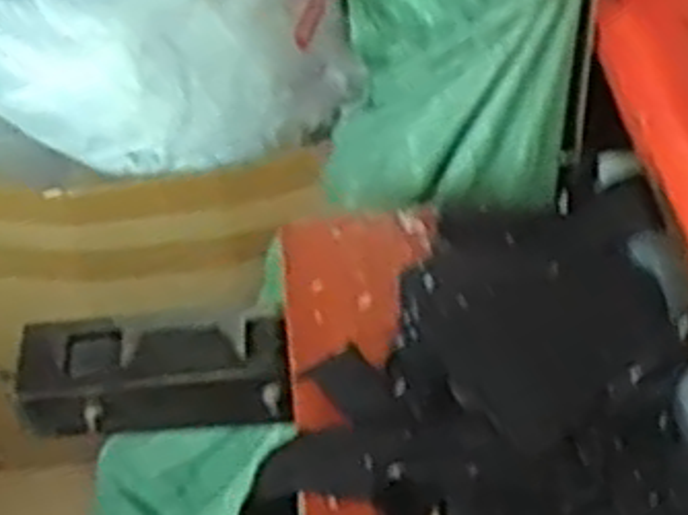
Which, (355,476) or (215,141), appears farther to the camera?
(215,141)

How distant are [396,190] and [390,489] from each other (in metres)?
0.271

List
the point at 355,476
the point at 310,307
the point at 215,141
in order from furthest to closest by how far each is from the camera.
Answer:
the point at 215,141 → the point at 310,307 → the point at 355,476

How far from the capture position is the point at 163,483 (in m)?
1.249

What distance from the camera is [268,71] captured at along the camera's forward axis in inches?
56.84

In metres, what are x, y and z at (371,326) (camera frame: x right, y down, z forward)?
(0.018, 0.043, 0.764)

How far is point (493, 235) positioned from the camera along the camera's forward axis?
2.663 feet

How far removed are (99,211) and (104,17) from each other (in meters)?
0.230

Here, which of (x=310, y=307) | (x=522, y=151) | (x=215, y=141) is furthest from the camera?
(x=215, y=141)

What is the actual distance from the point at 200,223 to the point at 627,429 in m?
0.838

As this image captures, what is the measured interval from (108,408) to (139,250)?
695 mm

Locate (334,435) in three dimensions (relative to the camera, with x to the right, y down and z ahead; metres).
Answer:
(-0.004, 0.099, 0.689)

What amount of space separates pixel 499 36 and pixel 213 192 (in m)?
0.683

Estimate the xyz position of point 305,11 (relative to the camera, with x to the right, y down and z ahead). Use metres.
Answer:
(-0.047, -0.299, 1.464)

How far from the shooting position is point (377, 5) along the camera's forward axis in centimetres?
94.6

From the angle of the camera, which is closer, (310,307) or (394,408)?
(394,408)

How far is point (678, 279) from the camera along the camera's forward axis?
732 mm

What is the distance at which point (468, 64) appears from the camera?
815 millimetres

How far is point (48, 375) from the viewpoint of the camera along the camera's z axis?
765 millimetres

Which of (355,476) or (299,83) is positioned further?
(299,83)

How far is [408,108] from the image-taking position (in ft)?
2.822

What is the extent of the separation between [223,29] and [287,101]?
0.115 metres

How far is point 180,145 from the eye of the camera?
4.604 ft
